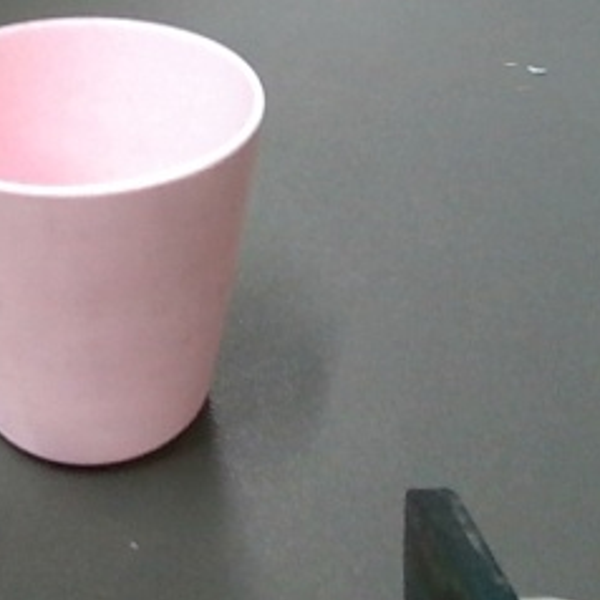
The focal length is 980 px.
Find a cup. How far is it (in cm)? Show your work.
Location: (81, 152)
Opposite edges: (50, 22), (174, 435)
Span in pixels = sqrt((174 - 50)^2 + (435 - 22)^2) = 431 px
Actual span: about 9.9 cm
Distance from the camera = focal length * actual span / span in pixels = 980 * 9.9 / 431 = 22.5 cm
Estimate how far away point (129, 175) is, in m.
0.239
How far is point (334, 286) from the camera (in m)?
0.280
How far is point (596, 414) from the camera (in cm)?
23.7
